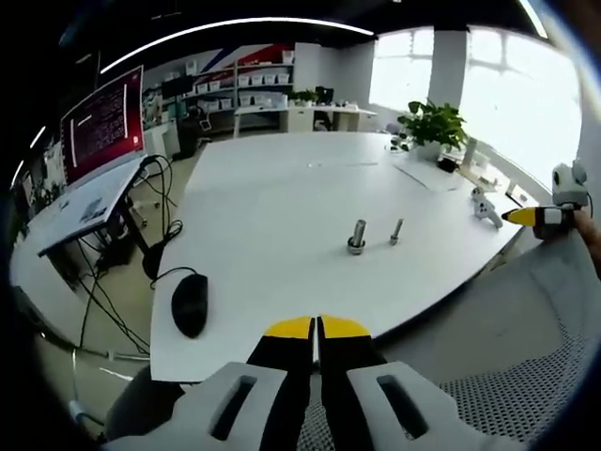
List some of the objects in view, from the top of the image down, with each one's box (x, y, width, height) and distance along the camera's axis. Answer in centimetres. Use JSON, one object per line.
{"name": "white storage bin", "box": [277, 73, 13, 12], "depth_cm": 401.9}
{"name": "white storage bin", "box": [252, 74, 11, 12], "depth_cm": 388.5}
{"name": "white storage bin", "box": [238, 75, 12, 12], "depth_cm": 381.8}
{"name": "white storage bin", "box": [239, 95, 13, 12], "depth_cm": 415.2}
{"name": "white storage bin", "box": [220, 99, 12, 11], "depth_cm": 405.7}
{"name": "green potted plant", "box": [393, 101, 75, 61], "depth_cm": 82.0}
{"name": "white storage bin", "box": [207, 101, 13, 11], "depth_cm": 399.6}
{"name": "white desk", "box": [234, 105, 144, 33], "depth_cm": 270.3}
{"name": "white desk", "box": [151, 132, 368, 249], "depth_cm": 43.5}
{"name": "metal bolt", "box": [347, 220, 19, 35], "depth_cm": 36.9}
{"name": "black computer mouse", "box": [171, 274, 37, 64], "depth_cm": 24.2}

